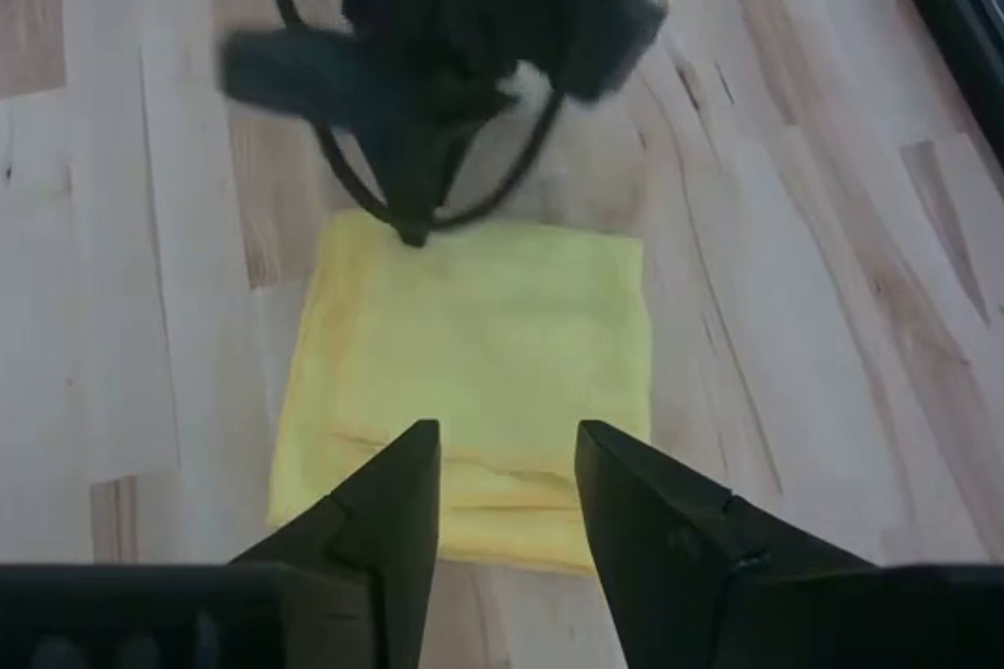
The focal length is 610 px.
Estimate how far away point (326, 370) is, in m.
0.292
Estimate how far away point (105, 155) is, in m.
0.327
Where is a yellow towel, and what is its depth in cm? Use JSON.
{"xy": [476, 331], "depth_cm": 29.7}
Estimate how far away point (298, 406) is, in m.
0.288
